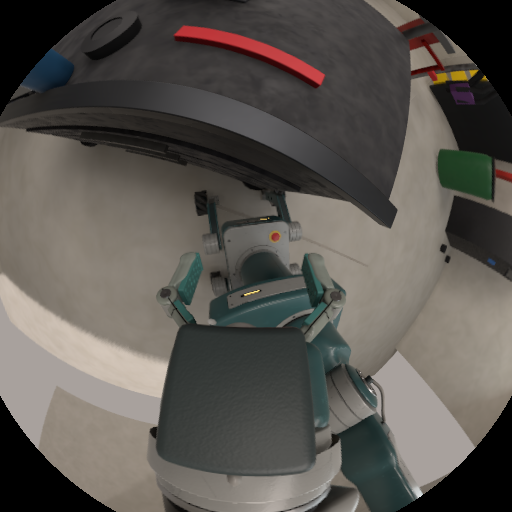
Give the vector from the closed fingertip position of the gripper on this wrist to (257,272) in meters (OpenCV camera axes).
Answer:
(0.008, 0.048, 0.417)

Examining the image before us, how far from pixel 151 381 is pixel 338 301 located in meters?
2.534

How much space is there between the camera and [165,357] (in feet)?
4.595

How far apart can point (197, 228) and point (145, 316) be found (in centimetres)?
86.8

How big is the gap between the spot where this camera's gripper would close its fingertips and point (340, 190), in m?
0.170

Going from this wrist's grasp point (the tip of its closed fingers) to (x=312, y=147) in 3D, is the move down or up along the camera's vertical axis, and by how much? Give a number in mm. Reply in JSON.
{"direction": "up", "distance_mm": 129}

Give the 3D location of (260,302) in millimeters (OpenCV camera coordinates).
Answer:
(8, 81, 300)

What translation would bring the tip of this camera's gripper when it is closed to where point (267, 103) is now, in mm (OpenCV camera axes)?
(18, -195, 42)

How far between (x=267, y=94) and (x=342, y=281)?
160.7 centimetres

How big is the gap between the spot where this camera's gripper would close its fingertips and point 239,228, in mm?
512

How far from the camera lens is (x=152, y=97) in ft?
0.356

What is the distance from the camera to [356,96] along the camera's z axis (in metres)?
0.169

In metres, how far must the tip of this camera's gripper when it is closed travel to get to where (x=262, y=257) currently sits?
0.487

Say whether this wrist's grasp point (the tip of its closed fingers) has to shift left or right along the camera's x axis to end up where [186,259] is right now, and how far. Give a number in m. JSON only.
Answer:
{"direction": "left", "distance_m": 0.042}

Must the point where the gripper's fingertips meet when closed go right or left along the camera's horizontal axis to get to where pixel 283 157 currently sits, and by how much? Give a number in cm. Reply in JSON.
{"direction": "right", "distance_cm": 3.4}

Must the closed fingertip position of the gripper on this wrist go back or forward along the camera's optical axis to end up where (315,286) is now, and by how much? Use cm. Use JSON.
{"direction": "back", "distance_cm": 2.8}

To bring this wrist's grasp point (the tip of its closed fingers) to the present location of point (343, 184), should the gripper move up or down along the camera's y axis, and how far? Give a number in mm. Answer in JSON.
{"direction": "up", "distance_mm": 96}

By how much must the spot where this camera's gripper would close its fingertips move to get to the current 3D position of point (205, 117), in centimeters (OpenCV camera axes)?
(-4.8, -14.4, 1.5)

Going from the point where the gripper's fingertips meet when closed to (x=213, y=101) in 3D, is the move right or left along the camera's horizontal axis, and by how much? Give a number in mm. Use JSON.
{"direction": "left", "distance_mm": 41}

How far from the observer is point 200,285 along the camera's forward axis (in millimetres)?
1181
